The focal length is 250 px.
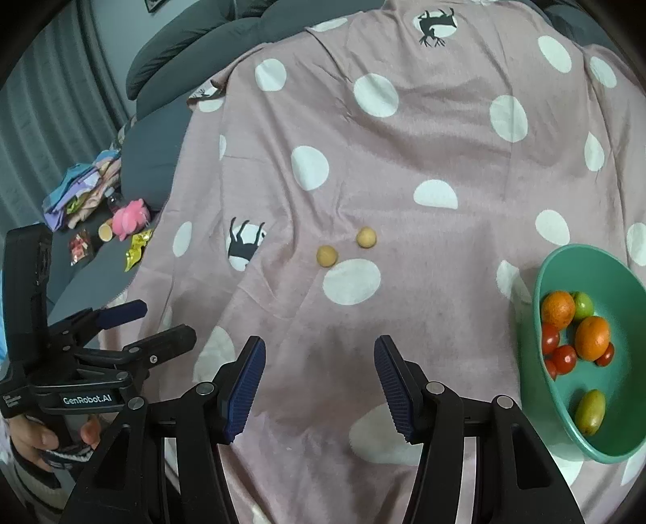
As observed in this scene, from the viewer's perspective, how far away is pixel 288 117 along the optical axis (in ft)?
1.11

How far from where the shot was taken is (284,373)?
22.8 centimetres

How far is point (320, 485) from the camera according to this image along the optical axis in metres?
0.14

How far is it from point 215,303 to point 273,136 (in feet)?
0.90

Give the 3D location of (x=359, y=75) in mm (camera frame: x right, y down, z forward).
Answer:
(54, -290, 271)

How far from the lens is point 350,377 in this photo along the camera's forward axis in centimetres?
21.2

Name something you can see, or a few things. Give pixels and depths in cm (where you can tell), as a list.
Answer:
- blanket (404, 161): 33.2 cm
- yellow-green fruit (590, 411)
- pink plush toy (130, 216): 55.8 cm
- green bowl (630, 435)

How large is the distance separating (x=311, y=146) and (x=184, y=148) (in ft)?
0.98

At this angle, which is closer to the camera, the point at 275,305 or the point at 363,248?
the point at 275,305

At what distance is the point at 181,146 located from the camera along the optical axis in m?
0.46

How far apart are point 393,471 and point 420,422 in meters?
0.12

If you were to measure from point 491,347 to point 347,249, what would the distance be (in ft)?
0.72

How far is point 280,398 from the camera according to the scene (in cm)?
19.8

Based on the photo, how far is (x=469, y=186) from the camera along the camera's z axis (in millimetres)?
311

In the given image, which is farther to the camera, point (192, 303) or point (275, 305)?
point (192, 303)

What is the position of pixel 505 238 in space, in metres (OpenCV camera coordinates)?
(0.226, -0.046, 0.241)

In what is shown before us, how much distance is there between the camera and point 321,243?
1.148ft

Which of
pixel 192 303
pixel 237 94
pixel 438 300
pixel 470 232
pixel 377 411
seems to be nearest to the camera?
pixel 377 411
